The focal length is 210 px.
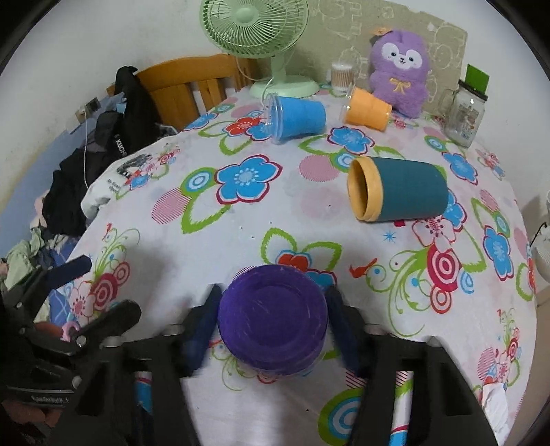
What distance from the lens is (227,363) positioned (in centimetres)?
14.7

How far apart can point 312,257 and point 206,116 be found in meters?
0.391

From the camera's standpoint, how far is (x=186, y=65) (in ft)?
1.671

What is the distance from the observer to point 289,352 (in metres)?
0.087

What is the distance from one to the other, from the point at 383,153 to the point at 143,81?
98.3cm

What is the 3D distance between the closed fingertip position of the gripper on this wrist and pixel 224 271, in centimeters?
8.0

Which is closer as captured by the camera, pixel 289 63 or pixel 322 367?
pixel 322 367

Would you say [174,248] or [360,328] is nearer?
[360,328]

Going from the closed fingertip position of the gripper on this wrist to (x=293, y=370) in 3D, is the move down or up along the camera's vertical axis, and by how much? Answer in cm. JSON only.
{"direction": "down", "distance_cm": 3.3}

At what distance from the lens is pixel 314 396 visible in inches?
4.97

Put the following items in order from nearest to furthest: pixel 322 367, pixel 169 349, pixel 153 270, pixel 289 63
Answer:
pixel 169 349 < pixel 322 367 < pixel 153 270 < pixel 289 63

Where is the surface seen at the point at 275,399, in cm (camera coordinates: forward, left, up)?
(12.8, -0.1, -12.8)

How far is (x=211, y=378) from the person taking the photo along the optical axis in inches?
5.50

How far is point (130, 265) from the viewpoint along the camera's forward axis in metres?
0.207

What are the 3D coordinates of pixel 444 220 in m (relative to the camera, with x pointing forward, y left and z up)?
(0.197, -0.209, 0.017)

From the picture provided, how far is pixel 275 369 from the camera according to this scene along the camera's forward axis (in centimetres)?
8.7

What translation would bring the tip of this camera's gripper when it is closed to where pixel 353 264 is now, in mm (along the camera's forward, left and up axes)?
(55, -72, 9)

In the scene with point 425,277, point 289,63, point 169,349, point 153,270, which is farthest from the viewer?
point 289,63

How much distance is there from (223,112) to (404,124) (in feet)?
1.246

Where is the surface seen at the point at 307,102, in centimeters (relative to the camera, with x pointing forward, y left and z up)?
(26.2, -4.9, 19.3)

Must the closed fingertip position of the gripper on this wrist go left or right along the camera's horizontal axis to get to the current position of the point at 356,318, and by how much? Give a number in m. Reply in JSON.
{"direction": "right", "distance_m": 0.035}

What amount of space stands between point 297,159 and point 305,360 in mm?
247

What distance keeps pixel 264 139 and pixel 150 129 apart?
75.8 cm

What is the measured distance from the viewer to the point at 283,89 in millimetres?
397

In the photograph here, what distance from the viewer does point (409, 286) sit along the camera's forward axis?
0.539 ft

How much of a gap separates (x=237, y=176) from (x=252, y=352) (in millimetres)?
223

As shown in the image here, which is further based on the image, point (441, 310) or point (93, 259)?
point (93, 259)
